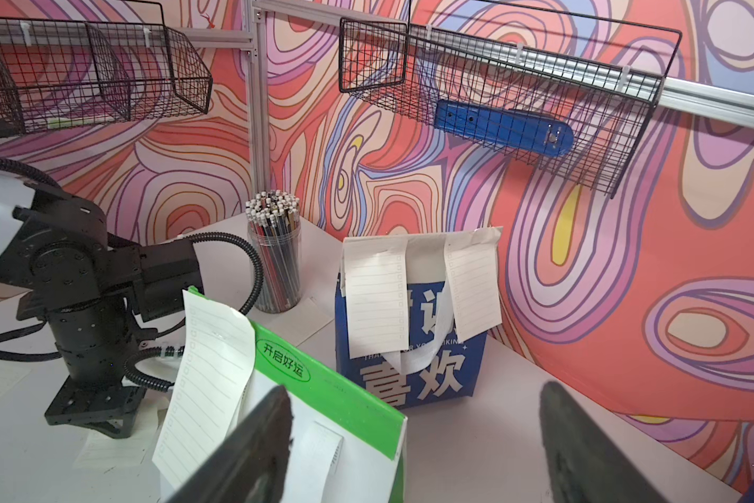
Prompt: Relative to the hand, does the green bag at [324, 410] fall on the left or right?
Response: To grasp the green bag at [324, 410], the jaws have to slide left.

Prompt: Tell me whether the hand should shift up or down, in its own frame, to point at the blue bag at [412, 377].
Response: For pointing at the blue bag at [412, 377], the required vertical shift in the gripper's frame is down.

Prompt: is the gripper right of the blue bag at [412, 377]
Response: yes

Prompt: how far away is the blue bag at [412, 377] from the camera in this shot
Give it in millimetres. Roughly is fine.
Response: Looking through the camera, the blue bag at [412, 377] is about 473 millimeters away.

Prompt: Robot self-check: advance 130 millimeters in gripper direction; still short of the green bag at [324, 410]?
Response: no

